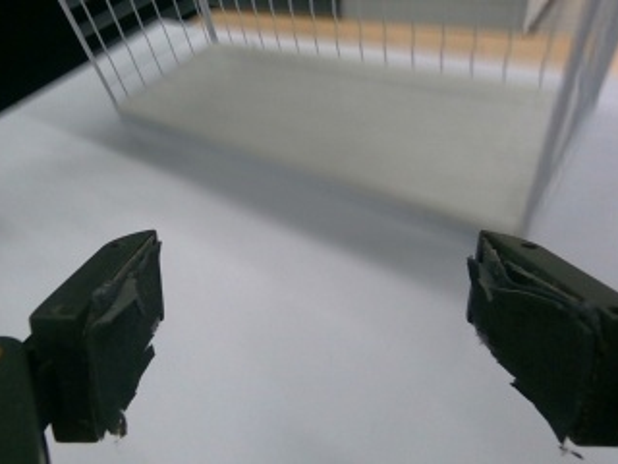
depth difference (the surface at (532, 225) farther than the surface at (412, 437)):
6 centimetres
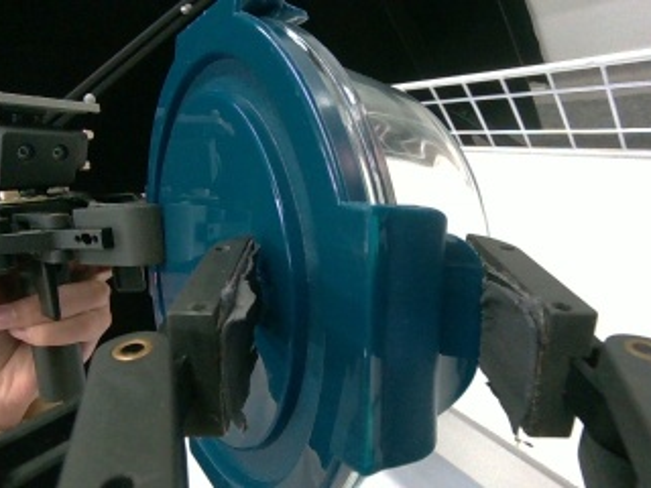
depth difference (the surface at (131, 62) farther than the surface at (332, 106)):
84 centimetres
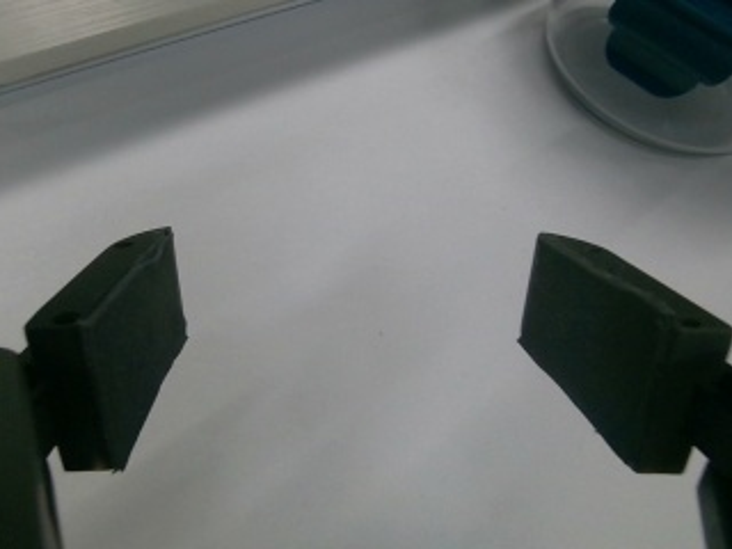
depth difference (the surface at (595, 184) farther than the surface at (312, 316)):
7 centimetres
